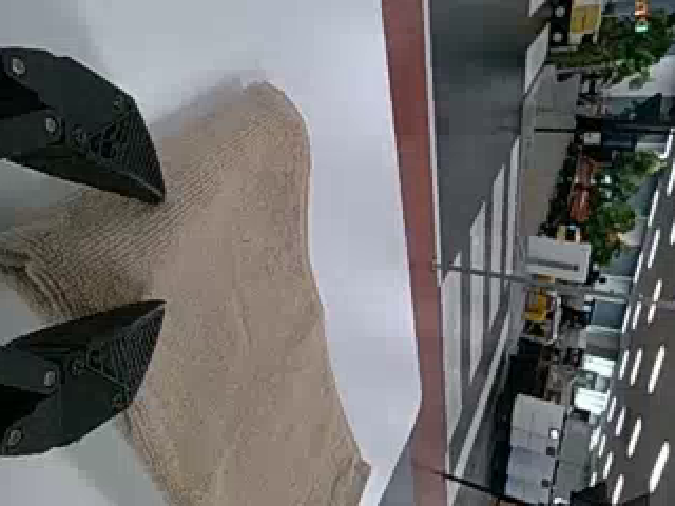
**How far away from the viewer does the spot at pixel (492, 304) sit?**
6.15 meters

**Estimate how far from the lens the spot at pixel (437, 144) is.**
3.29 meters

**How much distance separates the camera from the spot at pixel (568, 66)?**
7.55 meters

**Which lies at the greater depth: the spot at pixel (439, 235) or the spot at pixel (543, 110)?**
The spot at pixel (543, 110)

**Work out how far the spot at pixel (532, 399) is from the camera's viewpoint.**
7.72 meters

**For this image, determine the depth of the spot at pixel (475, 300).**
5.21 meters

**What distance is there between the spot at pixel (568, 66) and the spot at pixel (439, 235)?**
5.73 meters

